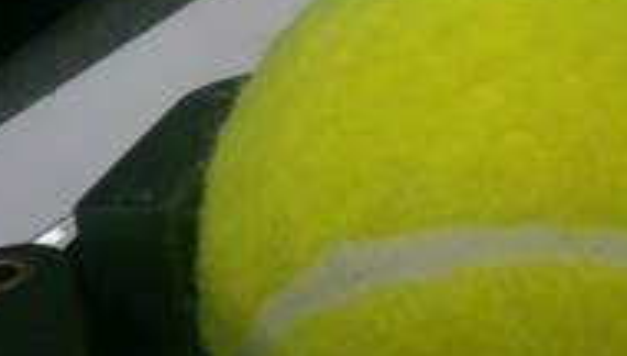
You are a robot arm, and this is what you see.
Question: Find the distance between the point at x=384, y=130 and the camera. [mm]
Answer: 59mm

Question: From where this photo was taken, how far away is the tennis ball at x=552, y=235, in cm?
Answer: 5cm

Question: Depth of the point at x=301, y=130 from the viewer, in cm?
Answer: 6cm

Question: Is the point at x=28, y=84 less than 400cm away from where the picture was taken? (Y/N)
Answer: Y

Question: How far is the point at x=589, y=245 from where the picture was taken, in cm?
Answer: 5cm

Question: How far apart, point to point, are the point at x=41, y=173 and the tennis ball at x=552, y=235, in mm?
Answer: 293mm

